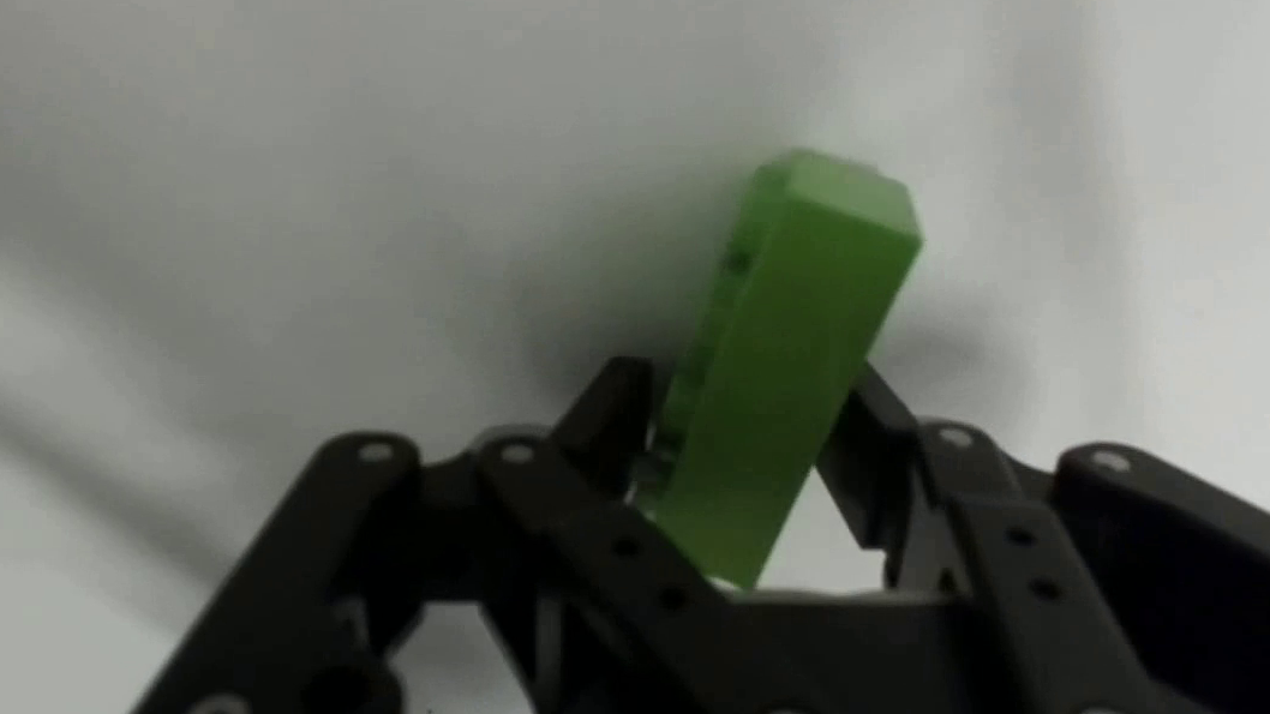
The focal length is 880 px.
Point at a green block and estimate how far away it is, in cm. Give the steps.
Pixel: (789, 359)
Edges: (695, 329), (844, 399)
Size in pixels = sqrt((844 - 695)^2 + (399 - 329)^2) = 165 px
Actual size: about 2.5 cm
Distance = focal length * actual size / size in pixels = 880 * 2.5 / 165 = 13.3 cm
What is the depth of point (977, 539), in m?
0.096
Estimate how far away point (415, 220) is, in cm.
12.8
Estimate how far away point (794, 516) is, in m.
0.183
